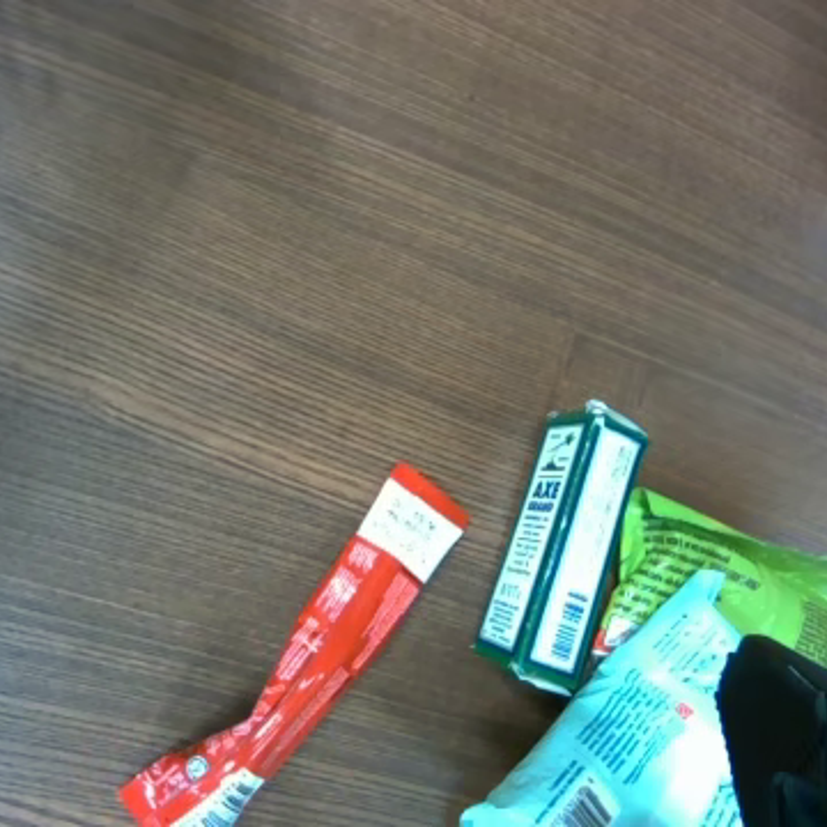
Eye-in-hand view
- Does the green box at 561,563 span less than 3 inches in width?
A: Yes B: No
- A
- From the camera's view, to reach the green box at 561,563, which way must the green bag at 825,605 travel horizontally?
A: left B: right
- A
